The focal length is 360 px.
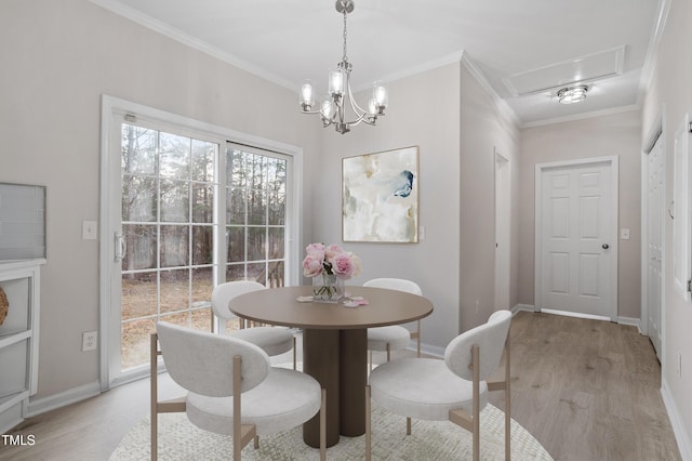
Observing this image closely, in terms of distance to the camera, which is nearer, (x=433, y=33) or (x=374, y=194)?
(x=433, y=33)

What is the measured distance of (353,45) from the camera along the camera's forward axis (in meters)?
2.96

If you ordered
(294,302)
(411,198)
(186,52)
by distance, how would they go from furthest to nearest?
(411,198) > (186,52) > (294,302)

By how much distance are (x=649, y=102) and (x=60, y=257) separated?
16.5 ft

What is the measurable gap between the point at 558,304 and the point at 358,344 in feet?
13.6

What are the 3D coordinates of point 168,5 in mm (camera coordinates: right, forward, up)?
(-1213, 2445, 1530)

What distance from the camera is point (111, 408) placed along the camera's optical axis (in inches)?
85.8

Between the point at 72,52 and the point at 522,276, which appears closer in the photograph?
the point at 72,52

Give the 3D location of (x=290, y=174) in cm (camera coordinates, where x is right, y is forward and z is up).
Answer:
(-60, 388, 60)

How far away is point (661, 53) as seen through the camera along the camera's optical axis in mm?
2619

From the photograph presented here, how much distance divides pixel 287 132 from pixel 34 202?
2.20 meters

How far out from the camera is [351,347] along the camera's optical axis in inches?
73.1

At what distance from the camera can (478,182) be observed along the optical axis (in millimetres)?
3523

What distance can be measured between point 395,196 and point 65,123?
2.57 meters

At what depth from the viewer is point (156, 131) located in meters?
2.73

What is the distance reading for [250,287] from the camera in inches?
95.3

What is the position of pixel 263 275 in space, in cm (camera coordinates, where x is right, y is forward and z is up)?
(-83, 361, -45)

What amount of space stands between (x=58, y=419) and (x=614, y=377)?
375cm

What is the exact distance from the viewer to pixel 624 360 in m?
3.09

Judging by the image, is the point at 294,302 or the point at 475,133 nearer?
the point at 294,302

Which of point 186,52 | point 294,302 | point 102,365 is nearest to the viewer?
point 294,302

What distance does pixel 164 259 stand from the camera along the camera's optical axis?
2.79 meters

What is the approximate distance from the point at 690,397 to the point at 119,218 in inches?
137
